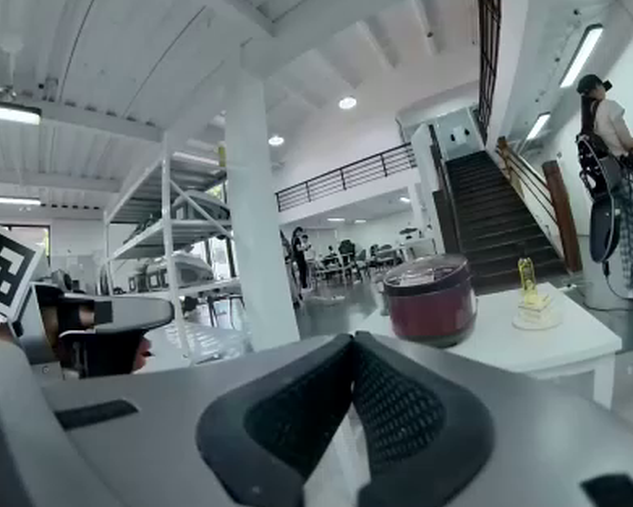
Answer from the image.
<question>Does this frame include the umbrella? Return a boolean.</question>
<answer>False</answer>
<question>The rice cooker — depth?</question>
<answer>0.57 m</answer>
